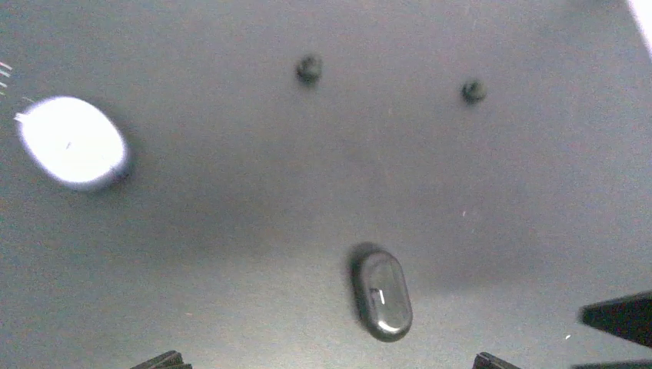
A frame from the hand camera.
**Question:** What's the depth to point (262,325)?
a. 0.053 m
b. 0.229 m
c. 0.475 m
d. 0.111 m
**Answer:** b.

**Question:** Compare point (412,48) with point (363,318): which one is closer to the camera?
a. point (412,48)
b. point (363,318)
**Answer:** b.

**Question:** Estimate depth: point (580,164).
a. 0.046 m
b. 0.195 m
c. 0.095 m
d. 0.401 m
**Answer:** d.

